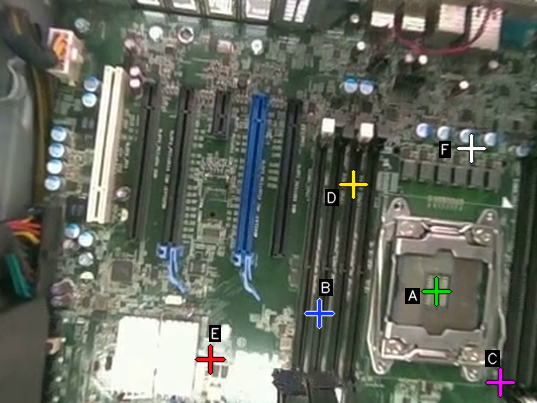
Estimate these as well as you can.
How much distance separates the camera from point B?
Point B sits about 12 inches away.

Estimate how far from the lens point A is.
12 inches or so.

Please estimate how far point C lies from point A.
About 3 inches.

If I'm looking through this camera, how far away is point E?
I'd estimate 12 inches.

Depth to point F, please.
Roughly 12 inches.

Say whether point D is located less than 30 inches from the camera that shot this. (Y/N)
Y

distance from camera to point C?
It's roughly 12 inches from the lens.

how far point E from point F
Roughly 8 inches in a straight line.

